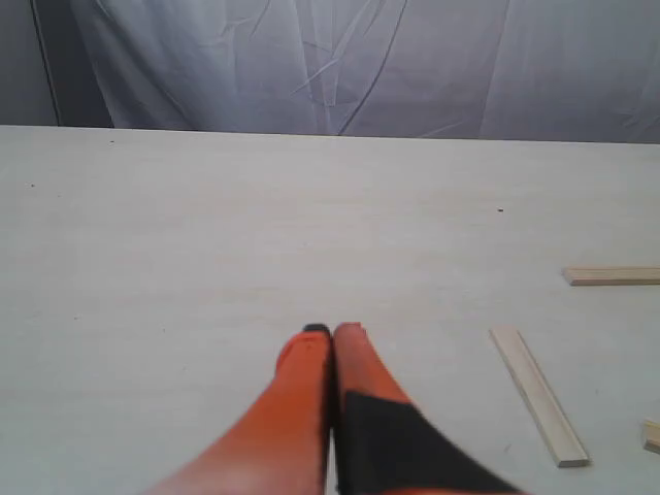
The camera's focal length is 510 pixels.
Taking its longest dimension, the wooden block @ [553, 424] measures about 0.111m.
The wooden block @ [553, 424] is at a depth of 0.326m.
